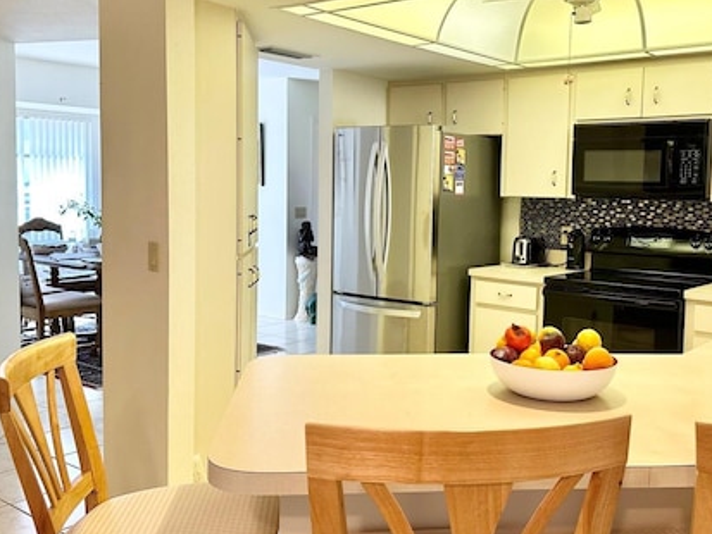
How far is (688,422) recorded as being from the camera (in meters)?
1.47

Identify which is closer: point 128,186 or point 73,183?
point 128,186

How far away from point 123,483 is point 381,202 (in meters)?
2.12

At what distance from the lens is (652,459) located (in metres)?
1.27

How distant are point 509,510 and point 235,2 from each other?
2.16 m

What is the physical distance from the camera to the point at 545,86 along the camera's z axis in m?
4.13

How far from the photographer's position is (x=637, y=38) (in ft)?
11.7

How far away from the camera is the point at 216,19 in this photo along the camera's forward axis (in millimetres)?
2867

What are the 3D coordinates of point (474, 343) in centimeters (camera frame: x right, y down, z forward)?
(71, 45, 428)

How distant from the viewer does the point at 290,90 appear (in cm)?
688

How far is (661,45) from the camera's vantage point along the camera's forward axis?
137 inches

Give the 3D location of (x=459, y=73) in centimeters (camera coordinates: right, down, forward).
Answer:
(64, -121, 445)

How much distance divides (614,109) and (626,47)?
362 mm

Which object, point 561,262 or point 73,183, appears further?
point 73,183

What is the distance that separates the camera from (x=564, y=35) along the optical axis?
3.83 metres

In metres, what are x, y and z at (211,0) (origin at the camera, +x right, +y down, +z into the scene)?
(-0.54, -1.01, 2.80)

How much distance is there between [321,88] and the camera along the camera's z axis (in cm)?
460

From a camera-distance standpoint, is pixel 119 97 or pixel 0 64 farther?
pixel 0 64

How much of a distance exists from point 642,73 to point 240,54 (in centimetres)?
212

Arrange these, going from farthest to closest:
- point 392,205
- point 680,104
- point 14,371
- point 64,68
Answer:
1. point 64,68
2. point 392,205
3. point 680,104
4. point 14,371

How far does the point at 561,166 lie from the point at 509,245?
720 millimetres

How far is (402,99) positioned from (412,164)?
2.77 ft

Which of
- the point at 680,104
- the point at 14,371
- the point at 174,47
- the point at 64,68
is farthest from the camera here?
the point at 64,68
